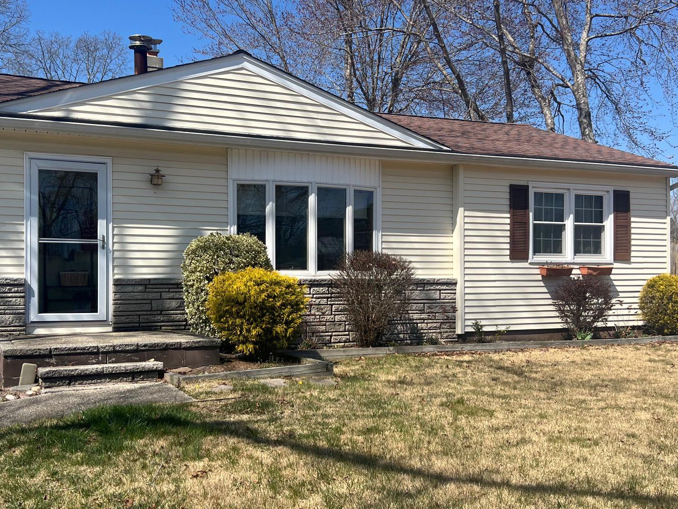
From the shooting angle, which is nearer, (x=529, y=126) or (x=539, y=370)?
(x=539, y=370)

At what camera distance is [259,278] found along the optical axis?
7968 millimetres

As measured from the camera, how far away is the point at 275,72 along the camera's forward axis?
1003 cm

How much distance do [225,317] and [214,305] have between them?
20 cm

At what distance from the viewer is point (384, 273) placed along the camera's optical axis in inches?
386

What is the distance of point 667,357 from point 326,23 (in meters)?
14.5

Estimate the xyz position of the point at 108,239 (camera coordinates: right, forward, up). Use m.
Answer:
(-2.94, 8.67, 0.19)

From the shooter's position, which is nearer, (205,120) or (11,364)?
(11,364)

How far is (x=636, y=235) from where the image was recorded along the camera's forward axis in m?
12.7

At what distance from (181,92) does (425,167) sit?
4004mm

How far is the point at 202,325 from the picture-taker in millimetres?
8580

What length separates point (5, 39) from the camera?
1983 centimetres

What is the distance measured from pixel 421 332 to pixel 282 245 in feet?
8.81

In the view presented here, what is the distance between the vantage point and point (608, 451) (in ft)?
16.4

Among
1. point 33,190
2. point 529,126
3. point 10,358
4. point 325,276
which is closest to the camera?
point 10,358

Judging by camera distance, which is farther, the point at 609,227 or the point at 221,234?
the point at 609,227

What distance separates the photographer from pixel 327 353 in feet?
30.7

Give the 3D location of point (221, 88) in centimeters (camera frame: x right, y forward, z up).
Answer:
(-164, 963, 232)

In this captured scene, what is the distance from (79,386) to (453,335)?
614 cm

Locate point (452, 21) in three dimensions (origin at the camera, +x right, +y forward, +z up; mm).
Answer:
(3256, 20259, 6719)

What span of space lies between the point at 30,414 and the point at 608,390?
5740 millimetres

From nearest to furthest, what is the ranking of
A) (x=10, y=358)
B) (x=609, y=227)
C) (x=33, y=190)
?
(x=10, y=358)
(x=33, y=190)
(x=609, y=227)

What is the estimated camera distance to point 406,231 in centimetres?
1088
